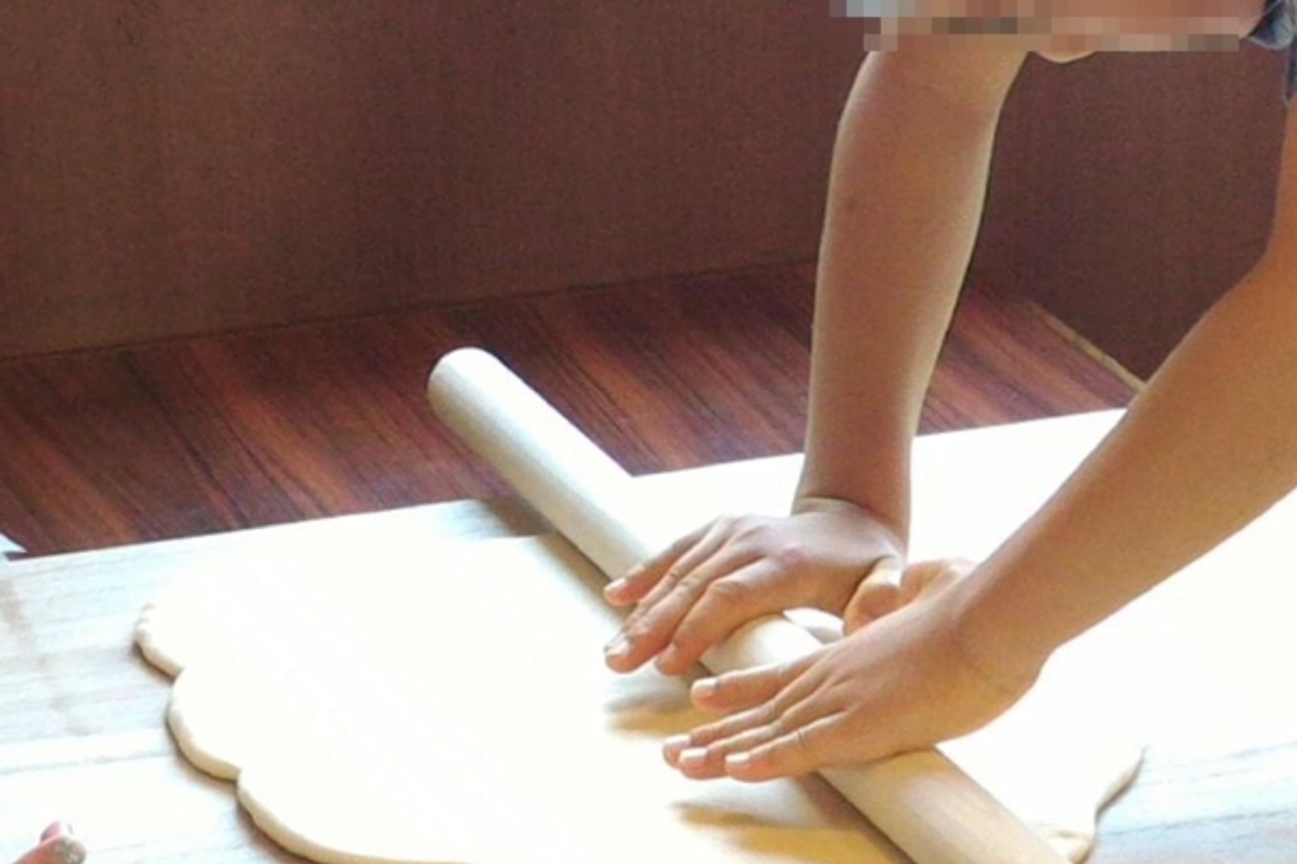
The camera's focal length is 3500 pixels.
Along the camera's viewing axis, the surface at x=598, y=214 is 6.4 ft out.
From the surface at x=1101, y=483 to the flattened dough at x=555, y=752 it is 0.8 ft.
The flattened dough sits 4.4 ft from the camera.
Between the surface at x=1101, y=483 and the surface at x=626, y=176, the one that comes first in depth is the surface at x=1101, y=483.
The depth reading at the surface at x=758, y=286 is 6.4 ft.
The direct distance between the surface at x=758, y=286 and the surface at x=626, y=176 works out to 0.3 ft.
